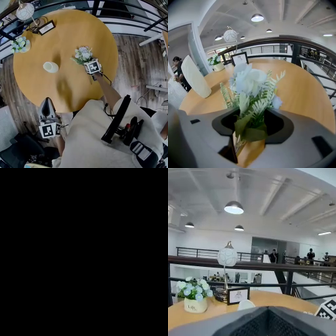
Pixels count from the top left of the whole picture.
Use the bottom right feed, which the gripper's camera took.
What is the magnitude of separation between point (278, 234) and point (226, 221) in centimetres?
309.2

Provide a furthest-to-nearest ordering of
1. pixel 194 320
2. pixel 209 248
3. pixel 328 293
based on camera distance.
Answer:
pixel 209 248, pixel 328 293, pixel 194 320

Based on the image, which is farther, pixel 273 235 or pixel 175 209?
pixel 273 235

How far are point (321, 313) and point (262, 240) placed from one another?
19.171ft

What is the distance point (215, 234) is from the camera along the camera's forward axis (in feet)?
19.04

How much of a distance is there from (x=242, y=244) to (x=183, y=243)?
3534mm

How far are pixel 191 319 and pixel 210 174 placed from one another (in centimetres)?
379.4

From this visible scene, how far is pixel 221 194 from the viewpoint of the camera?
407.2 centimetres

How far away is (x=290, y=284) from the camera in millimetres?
993

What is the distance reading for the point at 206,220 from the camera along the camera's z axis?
561.6 centimetres

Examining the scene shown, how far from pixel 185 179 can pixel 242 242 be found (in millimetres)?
4063

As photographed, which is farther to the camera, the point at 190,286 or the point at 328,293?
the point at 328,293

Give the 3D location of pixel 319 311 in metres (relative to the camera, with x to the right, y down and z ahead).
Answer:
(0.217, 0.196, 0.259)

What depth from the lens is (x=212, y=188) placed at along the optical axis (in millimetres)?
3632

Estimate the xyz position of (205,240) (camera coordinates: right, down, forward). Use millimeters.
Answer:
(-2699, -658, 5769)

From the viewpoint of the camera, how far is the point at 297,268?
38.88 inches

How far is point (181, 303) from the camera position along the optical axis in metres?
0.50

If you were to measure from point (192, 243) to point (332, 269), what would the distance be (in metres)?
6.50

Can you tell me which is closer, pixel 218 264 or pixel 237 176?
pixel 218 264

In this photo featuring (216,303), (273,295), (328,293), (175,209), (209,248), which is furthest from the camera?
(209,248)

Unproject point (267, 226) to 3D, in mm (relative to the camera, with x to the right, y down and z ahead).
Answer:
(911, -1499, 5833)

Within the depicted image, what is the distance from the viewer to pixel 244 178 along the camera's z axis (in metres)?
2.94

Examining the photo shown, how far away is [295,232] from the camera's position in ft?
18.93
